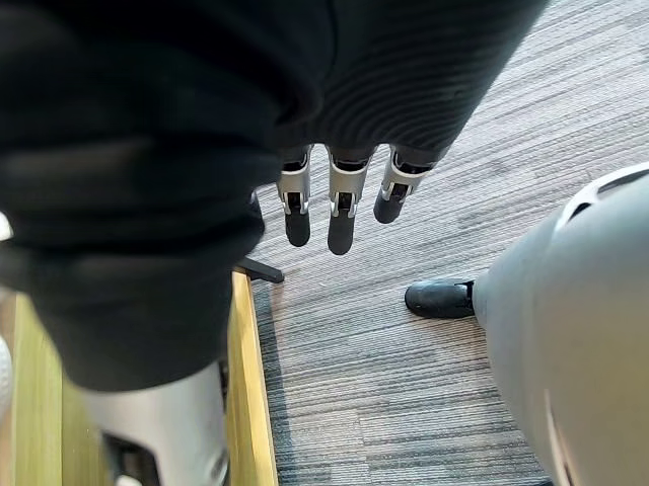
Does the camera see the spot at pixel (x=391, y=113) at a greater distance than the floor at pixel (x=406, y=395)?
no
What's the distance from my viewpoint to the spot at pixel (x=600, y=268) (cm)?
10.7 centimeters
how far is it the floor at pixel (x=406, y=395) to the spot at pixel (x=447, y=191)
(Unit: cm)
36.9 centimeters
Range to the spot at pixel (x=447, y=191) (cm)?
56.4 centimeters
Which has the larger distance to the camera, the spot at pixel (x=487, y=168) or the spot at pixel (x=415, y=148)?
the spot at pixel (x=487, y=168)
Depth check: which is nearer the camera, the spot at pixel (x=336, y=342) or the spot at pixel (x=298, y=101)?
the spot at pixel (x=298, y=101)
